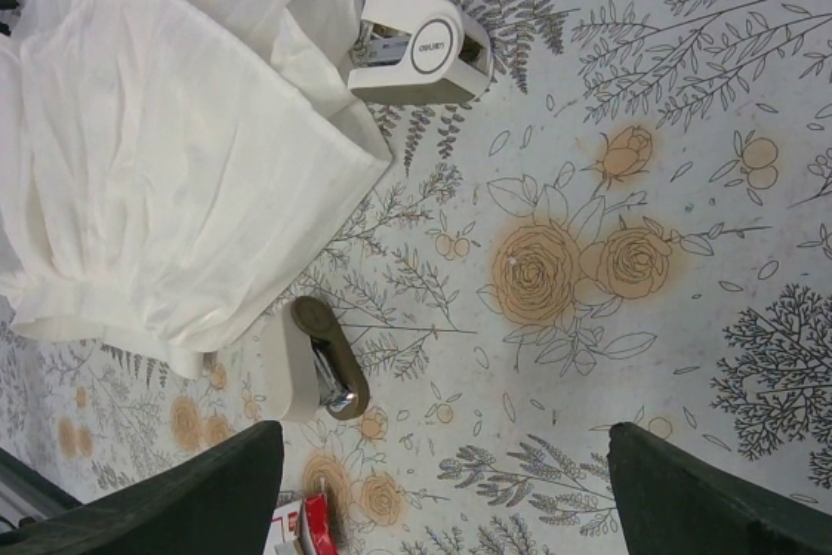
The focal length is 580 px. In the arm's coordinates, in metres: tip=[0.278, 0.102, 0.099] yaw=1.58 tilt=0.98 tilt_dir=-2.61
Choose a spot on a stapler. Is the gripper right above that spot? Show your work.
Stapler: pixel (428, 52)
Where the gripper would land: (594, 395)
Error right in the picture: about -0.058 m
Error up in the picture: about 0.135 m
Picture right, in the arm's axes = (cos(yaw), sin(yaw)) = (cos(1.58), sin(1.58)) = (-0.009, 1.000)
Picture up, in the arm's axes = (-sin(yaw), cos(yaw)) = (-1.000, -0.009)
Move = error right * picture right + error up * picture up = -0.058 * (-0.009, 1.000) + 0.135 * (-1.000, -0.009) = (-0.134, -0.059) m
Goal = tip + move = (0.278, 0.102) + (-0.134, -0.059) = (0.144, 0.043) m
Distance to move = sqrt((-0.134)^2 + (-0.059)^2) = 0.146 m
Lined up (within 0.02 m)? 0.146 >= 0.02, so no
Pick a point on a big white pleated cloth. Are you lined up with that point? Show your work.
Big white pleated cloth: pixel (181, 148)
Where the gripper would land: (594, 395)
Error right in the picture: about -0.218 m
Error up in the picture: about 0.123 m
Picture right, in the arm's axes = (cos(yaw), sin(yaw)) = (cos(1.58), sin(1.58)) = (-0.009, 1.000)
Picture up, in the arm's axes = (-sin(yaw), cos(yaw)) = (-1.000, -0.009)
Move = error right * picture right + error up * picture up = -0.218 * (-0.009, 1.000) + 0.123 * (-1.000, -0.009) = (-0.121, -0.219) m
Goal = tip + move = (0.278, 0.102) + (-0.121, -0.219) = (0.157, -0.117) m
Distance to move = sqrt((-0.121)^2 + (-0.219)^2) = 0.250 m
Lined up (within 0.02 m)? 0.250 >= 0.02, so no
